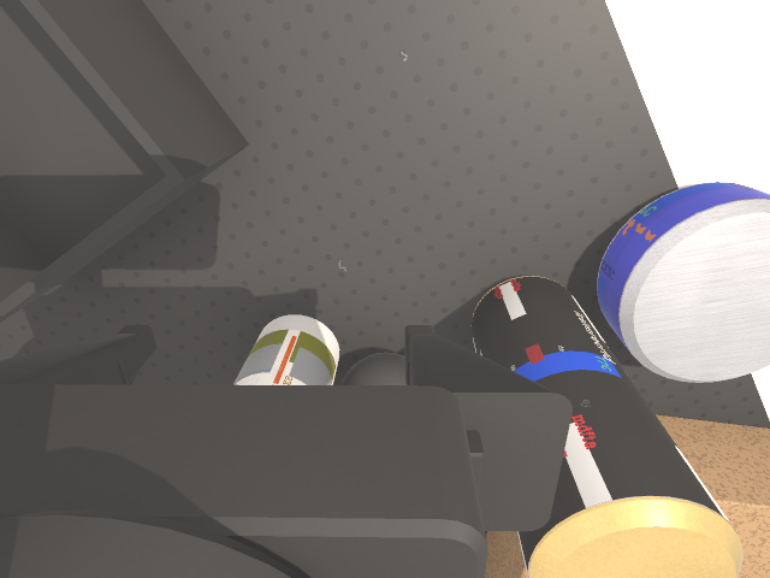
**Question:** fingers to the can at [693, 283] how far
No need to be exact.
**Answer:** I'd put it at 16 cm.

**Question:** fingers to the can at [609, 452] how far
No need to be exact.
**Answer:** I'd put it at 9 cm.

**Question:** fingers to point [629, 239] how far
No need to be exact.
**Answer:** I'd put it at 16 cm.

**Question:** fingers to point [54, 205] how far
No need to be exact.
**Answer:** I'd put it at 16 cm.

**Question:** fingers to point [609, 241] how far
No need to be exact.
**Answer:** I'd put it at 16 cm.

